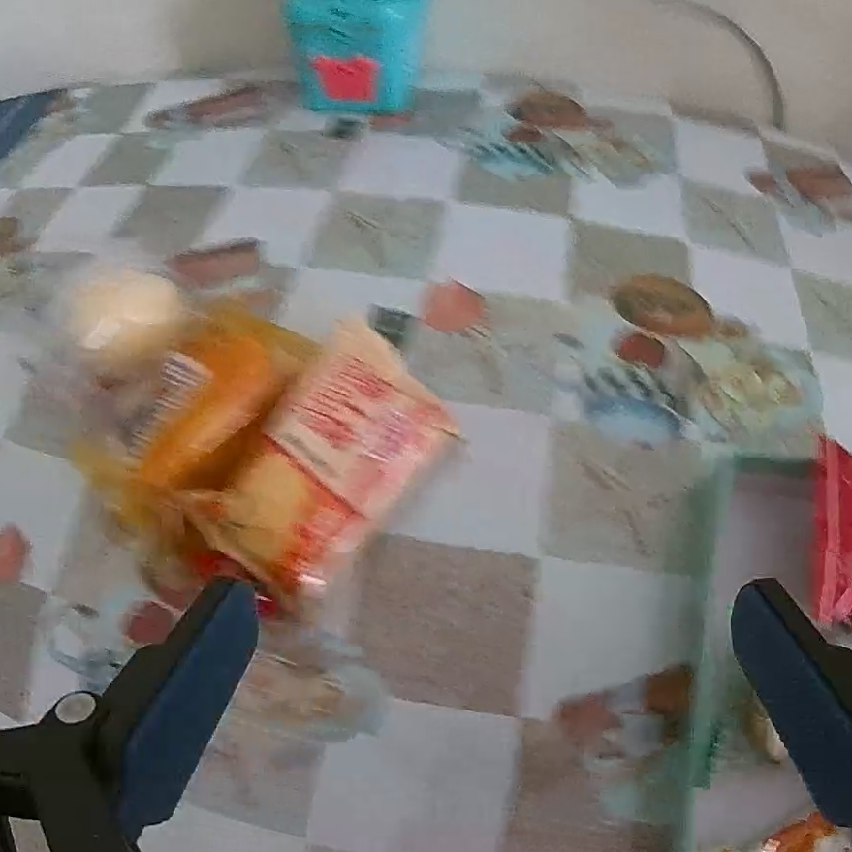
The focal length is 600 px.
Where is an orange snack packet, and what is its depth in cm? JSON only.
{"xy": [356, 426], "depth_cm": 21.0}
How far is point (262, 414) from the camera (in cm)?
21.3
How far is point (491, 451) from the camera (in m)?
0.245
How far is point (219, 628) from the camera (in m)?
0.089
